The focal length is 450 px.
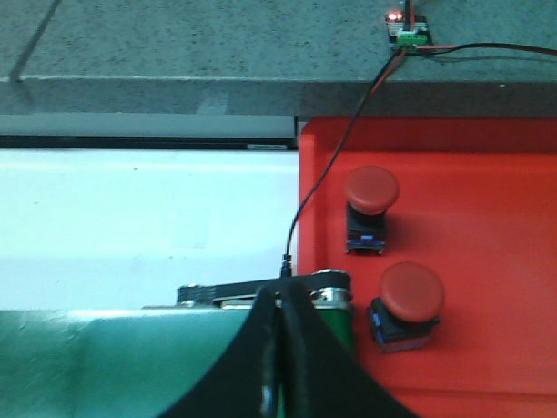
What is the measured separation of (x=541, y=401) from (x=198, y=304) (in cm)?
22.0

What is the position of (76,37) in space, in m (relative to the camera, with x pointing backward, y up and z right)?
(-0.383, 0.146, -0.172)

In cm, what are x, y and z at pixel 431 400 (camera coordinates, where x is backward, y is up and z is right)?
(-27.6, -11.5, 9.2)

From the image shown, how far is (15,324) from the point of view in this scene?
27.2cm

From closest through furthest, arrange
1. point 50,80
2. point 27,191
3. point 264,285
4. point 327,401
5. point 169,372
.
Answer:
point 327,401, point 169,372, point 264,285, point 50,80, point 27,191

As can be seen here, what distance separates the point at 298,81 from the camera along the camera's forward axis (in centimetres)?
34.6

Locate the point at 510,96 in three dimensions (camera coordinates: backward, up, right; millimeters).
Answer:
(-346, 86, 179)

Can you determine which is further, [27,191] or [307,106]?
[27,191]

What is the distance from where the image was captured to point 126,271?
366 mm

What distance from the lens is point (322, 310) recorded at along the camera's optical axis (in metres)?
0.27

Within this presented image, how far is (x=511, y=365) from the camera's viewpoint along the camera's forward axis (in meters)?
0.31

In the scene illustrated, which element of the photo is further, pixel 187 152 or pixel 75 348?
pixel 187 152

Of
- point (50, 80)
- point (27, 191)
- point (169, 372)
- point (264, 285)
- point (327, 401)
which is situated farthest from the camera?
point (27, 191)

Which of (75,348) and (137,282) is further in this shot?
(137,282)

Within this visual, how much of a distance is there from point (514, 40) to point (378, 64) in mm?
115

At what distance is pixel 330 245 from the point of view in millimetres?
368

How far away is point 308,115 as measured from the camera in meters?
0.38

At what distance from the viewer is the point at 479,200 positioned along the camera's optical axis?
15.18 inches

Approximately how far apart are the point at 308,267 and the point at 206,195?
0.13 metres

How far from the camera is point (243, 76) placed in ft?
1.15

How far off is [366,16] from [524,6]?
0.14 m

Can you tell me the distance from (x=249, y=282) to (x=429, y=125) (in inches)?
8.44

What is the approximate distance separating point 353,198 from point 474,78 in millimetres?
136
